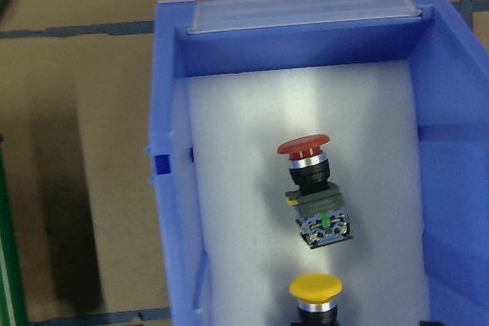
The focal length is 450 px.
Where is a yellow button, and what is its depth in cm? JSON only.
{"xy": [315, 289], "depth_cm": 32.9}
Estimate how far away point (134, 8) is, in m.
0.359
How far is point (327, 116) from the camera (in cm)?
34.6
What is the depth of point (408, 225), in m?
0.354
